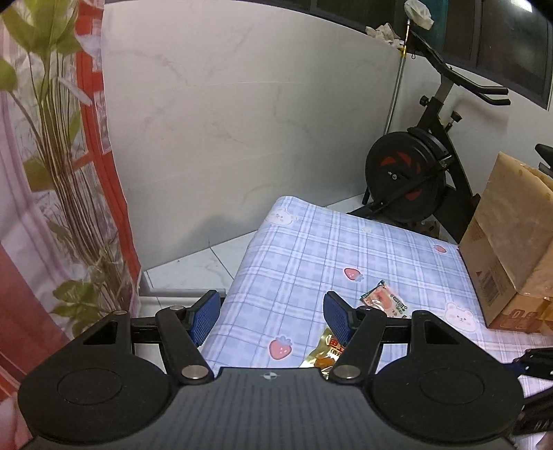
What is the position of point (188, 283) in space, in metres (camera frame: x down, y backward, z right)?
(0.176, -0.899, -0.305)

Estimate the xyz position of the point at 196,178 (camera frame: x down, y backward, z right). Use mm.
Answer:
(-193, -859, -264)

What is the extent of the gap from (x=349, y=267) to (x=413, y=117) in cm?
131.3

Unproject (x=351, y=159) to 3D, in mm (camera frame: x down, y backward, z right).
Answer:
(-402, -1299, 420)

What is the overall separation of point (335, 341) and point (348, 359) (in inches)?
7.88

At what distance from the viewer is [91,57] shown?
12.57 inches

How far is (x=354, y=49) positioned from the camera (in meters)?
0.899

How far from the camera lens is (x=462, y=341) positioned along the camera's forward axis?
64 mm

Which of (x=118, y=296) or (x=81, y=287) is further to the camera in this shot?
(x=118, y=296)

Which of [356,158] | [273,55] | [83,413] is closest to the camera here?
[83,413]

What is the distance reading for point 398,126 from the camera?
4.256ft

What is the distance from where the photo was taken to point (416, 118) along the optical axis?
120.1cm

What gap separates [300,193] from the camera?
48.07 inches

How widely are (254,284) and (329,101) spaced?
3.206 ft

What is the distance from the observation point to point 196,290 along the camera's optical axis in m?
0.817

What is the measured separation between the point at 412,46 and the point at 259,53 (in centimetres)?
70.9

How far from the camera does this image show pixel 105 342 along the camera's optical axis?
0.075 m

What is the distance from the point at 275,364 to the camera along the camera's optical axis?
0.749 feet

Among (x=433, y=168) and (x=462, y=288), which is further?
(x=433, y=168)

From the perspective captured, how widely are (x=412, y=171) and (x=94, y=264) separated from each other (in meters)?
1.238

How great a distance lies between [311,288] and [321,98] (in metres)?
0.927

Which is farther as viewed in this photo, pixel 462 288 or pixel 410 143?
pixel 410 143

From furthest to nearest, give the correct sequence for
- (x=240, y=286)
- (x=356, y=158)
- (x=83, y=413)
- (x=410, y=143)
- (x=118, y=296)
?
(x=356, y=158) > (x=410, y=143) > (x=118, y=296) > (x=240, y=286) > (x=83, y=413)
